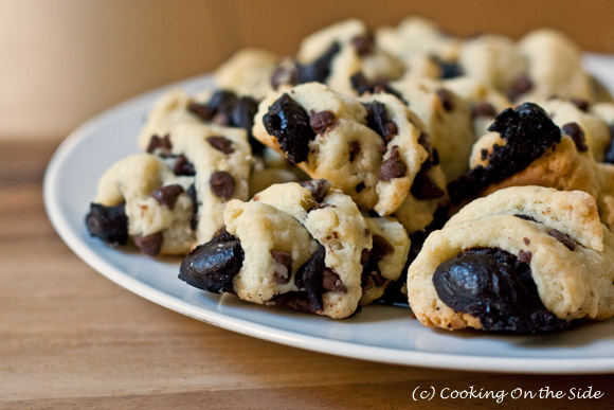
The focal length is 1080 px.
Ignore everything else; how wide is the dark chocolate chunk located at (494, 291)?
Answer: It measures about 16 mm.
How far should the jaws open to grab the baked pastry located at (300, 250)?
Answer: 29 mm
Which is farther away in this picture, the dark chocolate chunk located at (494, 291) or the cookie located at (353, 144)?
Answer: The cookie sits farther back.
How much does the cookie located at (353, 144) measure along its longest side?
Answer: I'd guess 49 mm.
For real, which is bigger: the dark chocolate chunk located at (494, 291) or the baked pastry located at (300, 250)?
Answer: The baked pastry is the larger one.
